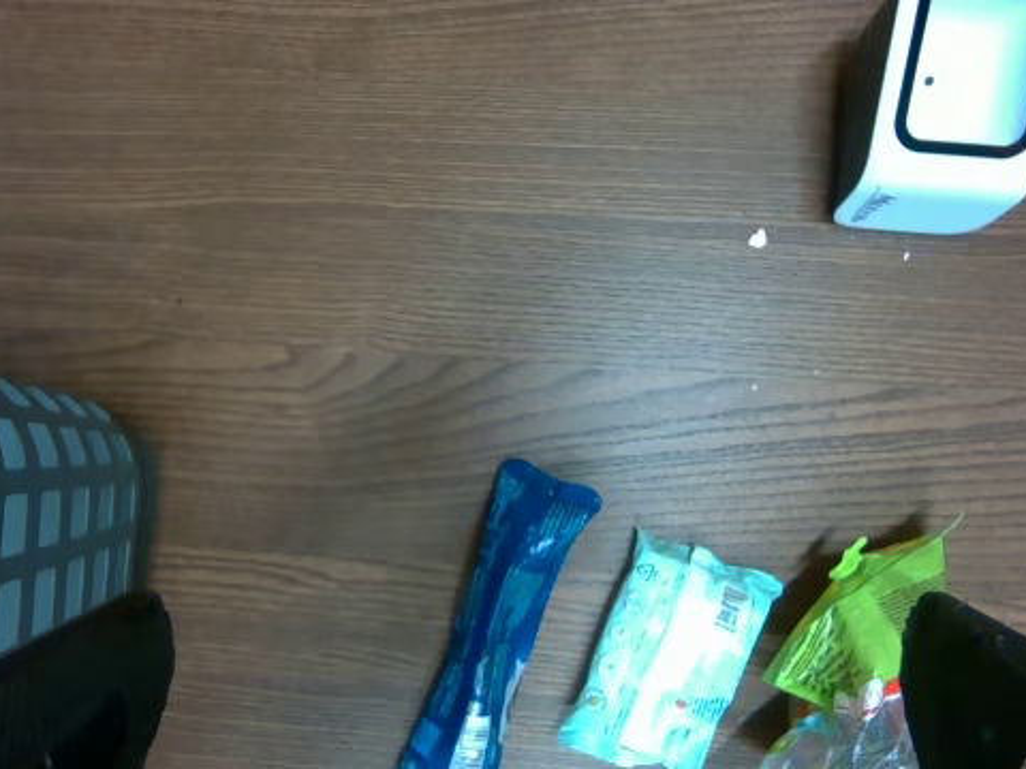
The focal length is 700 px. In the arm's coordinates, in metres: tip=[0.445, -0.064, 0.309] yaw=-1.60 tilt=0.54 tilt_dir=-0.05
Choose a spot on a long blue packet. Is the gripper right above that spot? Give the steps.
Long blue packet: at (546, 509)
Spot straight below the gripper: (517, 492)
Error right in the picture ≈ 0.015 m
Error up in the picture ≈ -0.009 m
Picture right, in the arm's axes = (cos(yaw), sin(yaw)) = (cos(-1.60), sin(-1.60)) = (-0.029, -1.000)
Picture up, in the arm's axes = (-sin(yaw), cos(yaw)) = (1.000, -0.029)
Move = error right × picture right + error up × picture up = 0.015 × (-0.029, -1.000) + (-0.009) × (1.000, -0.029) = (-0.009, -0.015) m
New position = tip + move = (0.445, -0.064) + (-0.009, -0.015) = (0.436, -0.079) m
Length of the move = √((-0.009)² + (-0.015)²) = 0.017 m
Lined up (within 0.02 m)? 0.017 < 0.02, so yes
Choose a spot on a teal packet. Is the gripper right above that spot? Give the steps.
Teal packet: at (691, 605)
Spot straight below the gripper: (517, 492)
Error right in the picture ≈ 0.094 m
Error up in the picture ≈ -0.059 m
Picture right, in the arm's axes = (cos(yaw), sin(yaw)) = (cos(-1.60), sin(-1.60)) = (-0.029, -1.000)
Picture up, in the arm's axes = (-sin(yaw), cos(yaw)) = (1.000, -0.029)
Move = error right × picture right + error up × picture up = 0.094 × (-0.029, -1.000) + (-0.059) × (1.000, -0.029) = (-0.062, -0.092) m
New position = tip + move = (0.445, -0.064) + (-0.062, -0.092) = (0.383, -0.156) m
Length of the move = √((-0.062)² + (-0.092)²) = 0.111 m
Lined up (within 0.02 m)? 0.111 ≥ 0.02, so no
